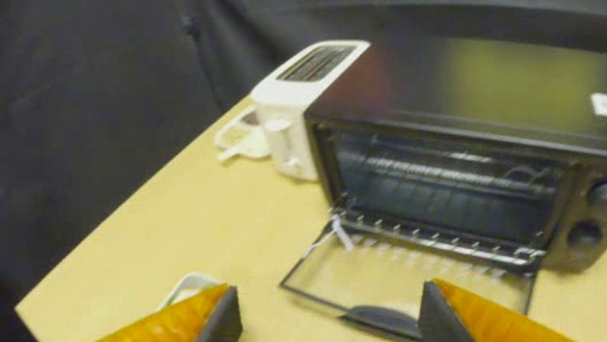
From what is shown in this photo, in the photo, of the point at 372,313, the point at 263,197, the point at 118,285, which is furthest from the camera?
the point at 263,197

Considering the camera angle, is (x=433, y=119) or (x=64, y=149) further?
(x=64, y=149)

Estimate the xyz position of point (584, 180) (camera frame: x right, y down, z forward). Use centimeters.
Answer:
(24.1, 1.5, 25.7)

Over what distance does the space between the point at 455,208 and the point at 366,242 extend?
0.123 m

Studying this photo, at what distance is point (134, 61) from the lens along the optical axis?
93.9 cm

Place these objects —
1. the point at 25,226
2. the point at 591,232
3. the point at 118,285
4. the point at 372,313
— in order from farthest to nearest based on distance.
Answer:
the point at 25,226 → the point at 118,285 → the point at 372,313 → the point at 591,232

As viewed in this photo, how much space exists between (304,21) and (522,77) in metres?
0.607

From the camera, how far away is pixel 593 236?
0.278 metres

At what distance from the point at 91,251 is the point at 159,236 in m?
0.138

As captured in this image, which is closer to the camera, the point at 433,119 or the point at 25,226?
the point at 433,119

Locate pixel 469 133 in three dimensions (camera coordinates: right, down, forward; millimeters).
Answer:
(142, -36, 298)

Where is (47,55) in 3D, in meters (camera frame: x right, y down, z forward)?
(-0.670, -0.319, 0.747)

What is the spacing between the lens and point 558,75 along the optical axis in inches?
13.22

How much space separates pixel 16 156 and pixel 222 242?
70.2 centimetres

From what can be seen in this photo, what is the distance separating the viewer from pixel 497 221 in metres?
0.407

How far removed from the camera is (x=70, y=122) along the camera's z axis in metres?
0.860

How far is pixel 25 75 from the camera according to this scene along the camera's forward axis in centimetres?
71.9

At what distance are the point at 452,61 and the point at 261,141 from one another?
15.31 inches

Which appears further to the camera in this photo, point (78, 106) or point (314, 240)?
point (78, 106)

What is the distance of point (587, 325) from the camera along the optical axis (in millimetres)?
280

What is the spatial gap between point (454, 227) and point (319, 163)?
0.187 m

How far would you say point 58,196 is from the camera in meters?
0.889

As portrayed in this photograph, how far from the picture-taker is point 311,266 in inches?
17.87
